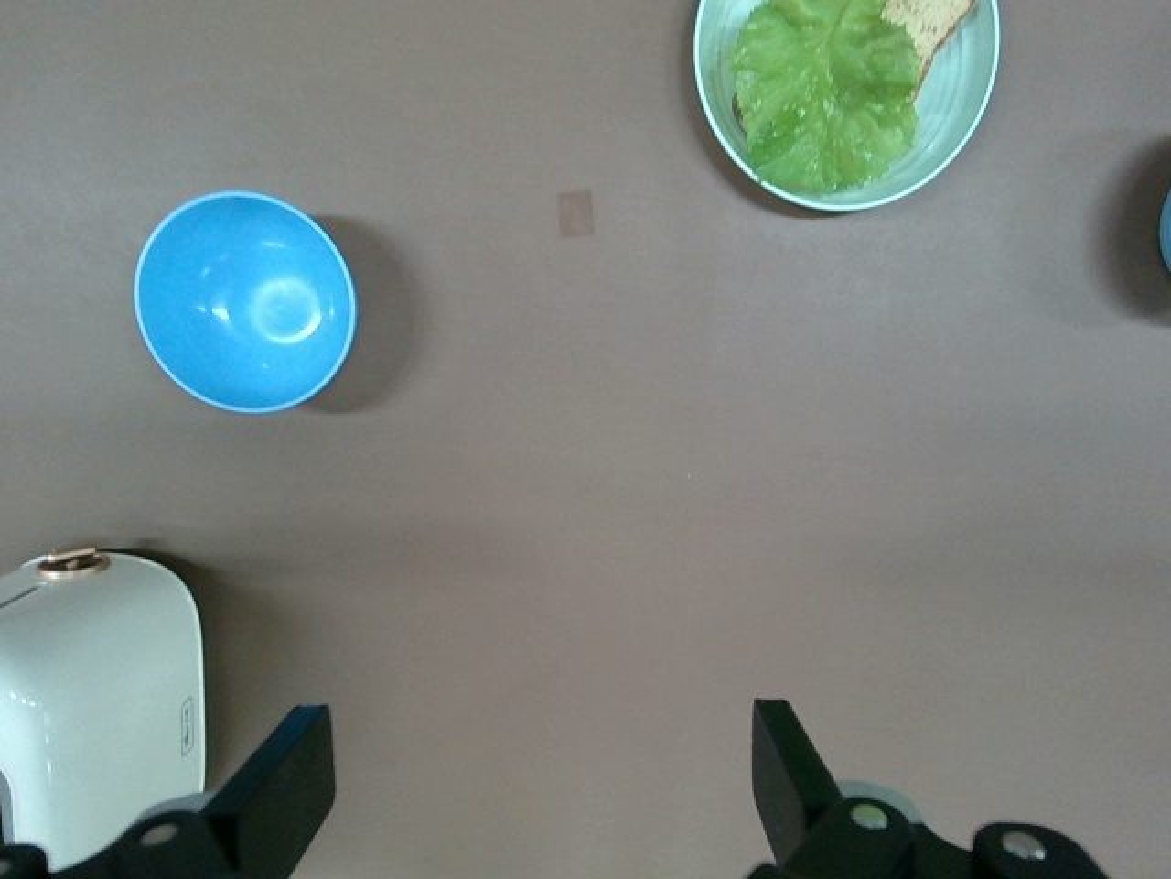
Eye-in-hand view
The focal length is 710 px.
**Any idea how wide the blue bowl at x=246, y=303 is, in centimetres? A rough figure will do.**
14

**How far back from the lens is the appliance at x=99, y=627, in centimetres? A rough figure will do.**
42

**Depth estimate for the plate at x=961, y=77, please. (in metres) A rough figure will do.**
0.47

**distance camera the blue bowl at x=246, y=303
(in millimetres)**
479

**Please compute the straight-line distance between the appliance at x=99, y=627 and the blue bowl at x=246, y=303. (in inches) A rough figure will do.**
9

